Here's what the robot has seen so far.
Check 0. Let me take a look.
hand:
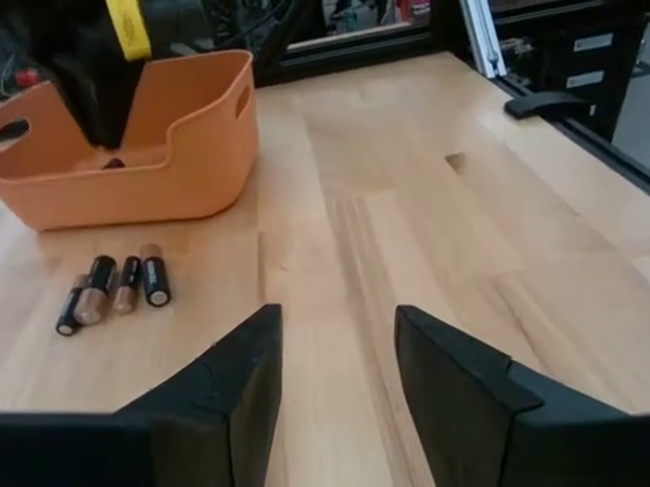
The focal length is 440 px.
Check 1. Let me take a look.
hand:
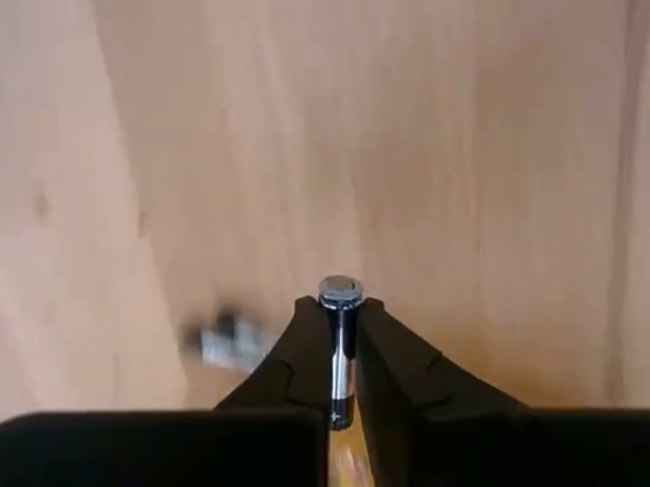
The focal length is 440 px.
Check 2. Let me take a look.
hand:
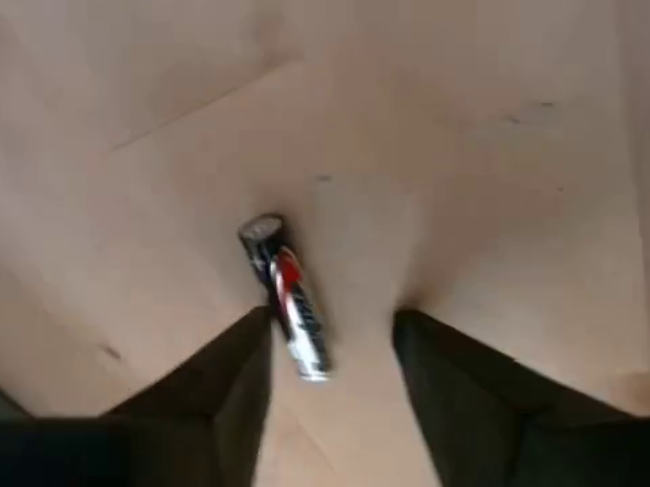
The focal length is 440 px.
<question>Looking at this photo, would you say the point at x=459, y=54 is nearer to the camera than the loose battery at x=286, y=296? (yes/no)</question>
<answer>Yes</answer>
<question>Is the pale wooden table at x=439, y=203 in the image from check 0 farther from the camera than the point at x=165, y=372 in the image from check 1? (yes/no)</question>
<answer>Yes</answer>
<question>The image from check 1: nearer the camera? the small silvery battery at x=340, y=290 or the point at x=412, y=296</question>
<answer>The small silvery battery at x=340, y=290</answer>
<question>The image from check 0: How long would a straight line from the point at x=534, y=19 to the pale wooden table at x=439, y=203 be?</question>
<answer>0.349 m</answer>
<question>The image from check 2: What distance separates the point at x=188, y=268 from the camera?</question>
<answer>0.084 m</answer>
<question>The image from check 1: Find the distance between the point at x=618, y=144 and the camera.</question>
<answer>0.146 m</answer>
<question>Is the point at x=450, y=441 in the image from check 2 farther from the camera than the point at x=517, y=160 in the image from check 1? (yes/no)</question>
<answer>No</answer>
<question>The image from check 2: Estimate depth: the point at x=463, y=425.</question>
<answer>0.072 m</answer>
